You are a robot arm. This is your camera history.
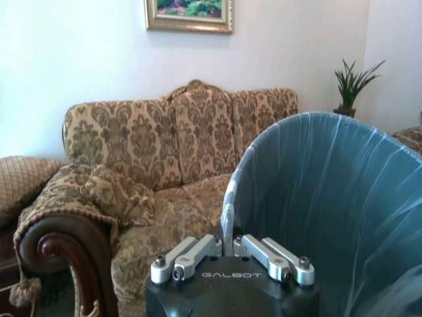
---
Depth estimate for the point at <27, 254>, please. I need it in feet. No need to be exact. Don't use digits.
Three feet
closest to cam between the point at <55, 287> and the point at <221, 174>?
The point at <55, 287>
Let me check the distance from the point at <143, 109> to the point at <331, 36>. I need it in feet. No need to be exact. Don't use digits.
Eight feet
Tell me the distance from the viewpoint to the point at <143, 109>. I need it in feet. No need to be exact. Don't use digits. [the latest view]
Five feet
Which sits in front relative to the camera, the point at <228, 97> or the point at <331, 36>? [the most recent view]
The point at <228, 97>
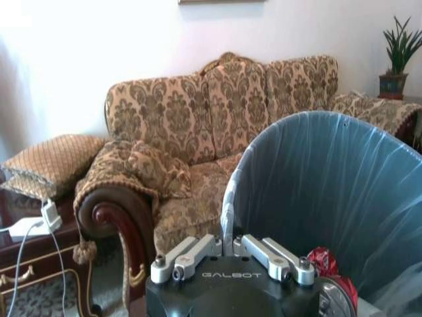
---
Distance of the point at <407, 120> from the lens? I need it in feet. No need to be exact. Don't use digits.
Five feet
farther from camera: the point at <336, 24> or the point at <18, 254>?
The point at <336, 24>
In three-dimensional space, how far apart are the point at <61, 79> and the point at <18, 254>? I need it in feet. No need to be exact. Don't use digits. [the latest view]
Three feet
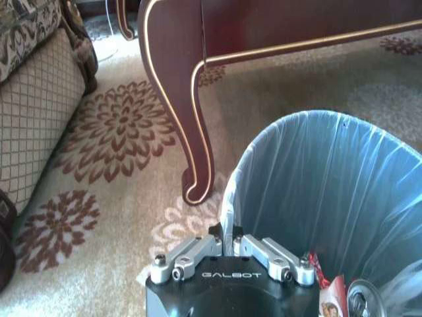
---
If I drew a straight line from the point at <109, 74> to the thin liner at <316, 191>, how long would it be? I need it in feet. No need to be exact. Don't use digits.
Four feet
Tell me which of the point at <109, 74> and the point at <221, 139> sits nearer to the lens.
The point at <221, 139>
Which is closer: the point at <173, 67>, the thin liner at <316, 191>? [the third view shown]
The thin liner at <316, 191>
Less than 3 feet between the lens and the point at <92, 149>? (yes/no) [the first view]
No
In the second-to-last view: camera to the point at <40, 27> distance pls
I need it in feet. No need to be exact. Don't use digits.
Five feet
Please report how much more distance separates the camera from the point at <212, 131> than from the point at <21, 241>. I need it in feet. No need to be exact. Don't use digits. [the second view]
Two feet
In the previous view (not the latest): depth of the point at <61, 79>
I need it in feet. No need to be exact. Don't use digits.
Five feet
